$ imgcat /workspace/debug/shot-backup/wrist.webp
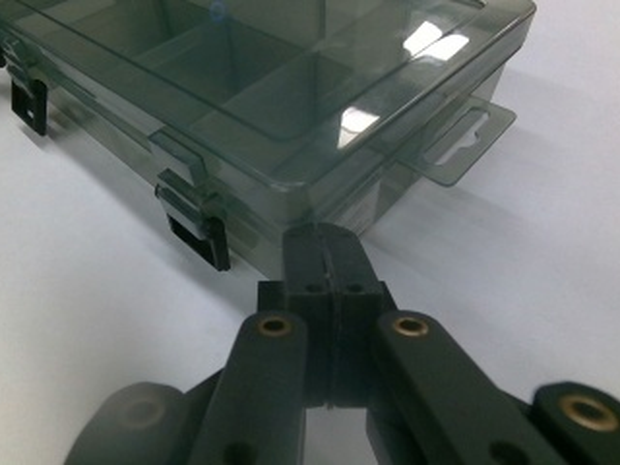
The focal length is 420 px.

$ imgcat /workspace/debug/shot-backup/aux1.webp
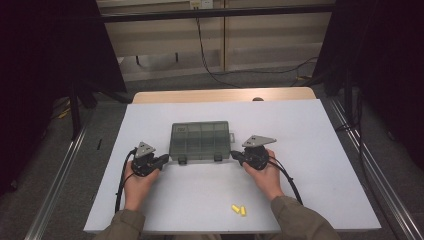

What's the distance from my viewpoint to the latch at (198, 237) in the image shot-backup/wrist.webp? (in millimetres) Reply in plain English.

It's 124 mm away.

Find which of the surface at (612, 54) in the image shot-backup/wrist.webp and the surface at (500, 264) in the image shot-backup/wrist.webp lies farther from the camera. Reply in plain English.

The surface at (612, 54) in the image shot-backup/wrist.webp is the more distant one.

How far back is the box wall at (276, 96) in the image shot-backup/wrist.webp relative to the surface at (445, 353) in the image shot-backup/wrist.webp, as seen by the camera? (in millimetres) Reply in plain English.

That's about 67 mm.

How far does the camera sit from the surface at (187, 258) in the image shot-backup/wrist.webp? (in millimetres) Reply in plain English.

Looks like 145 mm.

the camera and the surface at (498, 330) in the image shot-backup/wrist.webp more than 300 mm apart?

no

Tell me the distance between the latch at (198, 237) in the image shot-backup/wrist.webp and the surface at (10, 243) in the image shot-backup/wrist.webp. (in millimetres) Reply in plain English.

I get 84 mm.

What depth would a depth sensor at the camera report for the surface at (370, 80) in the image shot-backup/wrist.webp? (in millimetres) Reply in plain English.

Roughly 133 mm.

